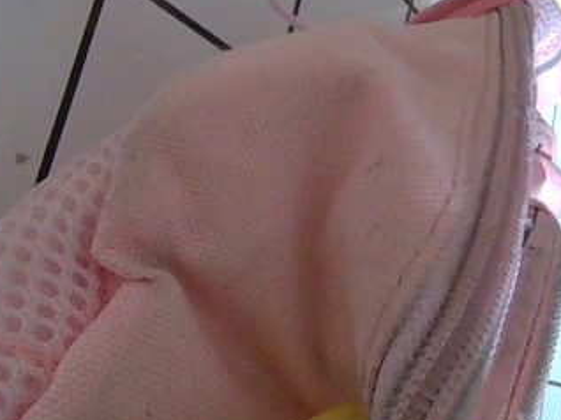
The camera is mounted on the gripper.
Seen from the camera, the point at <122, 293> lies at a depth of 4 in.
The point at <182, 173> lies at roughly 4 in from the camera.
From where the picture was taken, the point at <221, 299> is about 4 in away.
